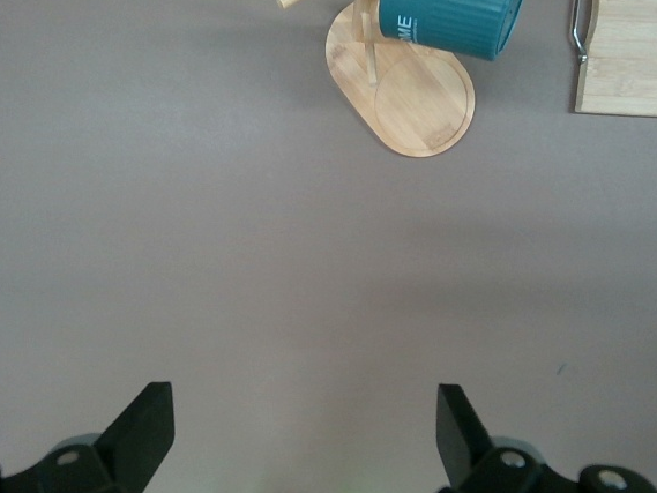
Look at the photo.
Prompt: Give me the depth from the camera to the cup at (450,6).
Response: 32.7 cm

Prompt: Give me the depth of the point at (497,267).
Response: 62.1 cm

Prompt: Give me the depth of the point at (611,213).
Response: 60.5 cm

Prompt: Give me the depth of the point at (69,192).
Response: 61.0 cm

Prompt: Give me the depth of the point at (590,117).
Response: 58.2 cm

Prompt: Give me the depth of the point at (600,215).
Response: 60.6 cm

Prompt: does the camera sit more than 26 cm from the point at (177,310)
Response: yes

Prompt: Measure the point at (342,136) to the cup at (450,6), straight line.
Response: 27.6 cm

